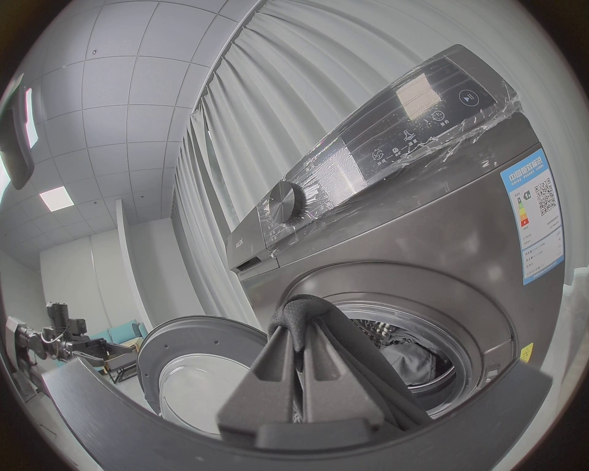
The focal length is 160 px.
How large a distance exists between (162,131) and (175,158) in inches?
24.32

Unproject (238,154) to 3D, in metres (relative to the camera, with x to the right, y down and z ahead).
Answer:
(-0.439, -0.622, 1.119)

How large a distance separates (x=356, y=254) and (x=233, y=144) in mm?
1343

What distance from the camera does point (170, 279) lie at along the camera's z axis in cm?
297.6

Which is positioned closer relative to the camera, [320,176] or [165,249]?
[320,176]

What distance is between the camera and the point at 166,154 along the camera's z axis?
1996 millimetres

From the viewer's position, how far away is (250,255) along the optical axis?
315 millimetres

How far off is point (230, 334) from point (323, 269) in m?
0.26

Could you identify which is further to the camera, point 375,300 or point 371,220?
point 375,300

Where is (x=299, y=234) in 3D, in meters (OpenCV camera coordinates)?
(0.006, 0.000, 0.222)

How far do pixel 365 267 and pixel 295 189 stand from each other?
13.0 cm

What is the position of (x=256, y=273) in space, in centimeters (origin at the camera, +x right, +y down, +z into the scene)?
(-8.2, 8.4, 33.5)

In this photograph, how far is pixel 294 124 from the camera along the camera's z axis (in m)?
0.78

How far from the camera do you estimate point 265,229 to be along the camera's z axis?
271 mm

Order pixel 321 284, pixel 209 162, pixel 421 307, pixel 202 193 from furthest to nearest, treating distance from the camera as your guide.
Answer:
1. pixel 202 193
2. pixel 209 162
3. pixel 321 284
4. pixel 421 307

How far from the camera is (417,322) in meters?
0.14

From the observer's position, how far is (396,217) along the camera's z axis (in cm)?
13.8

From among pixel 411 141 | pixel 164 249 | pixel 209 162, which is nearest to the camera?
pixel 411 141

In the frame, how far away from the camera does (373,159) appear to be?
0.14 metres

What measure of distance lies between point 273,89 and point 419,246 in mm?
1163

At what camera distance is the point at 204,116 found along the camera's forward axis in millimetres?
1406

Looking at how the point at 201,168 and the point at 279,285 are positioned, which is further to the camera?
the point at 201,168

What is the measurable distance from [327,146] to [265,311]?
36.5 centimetres
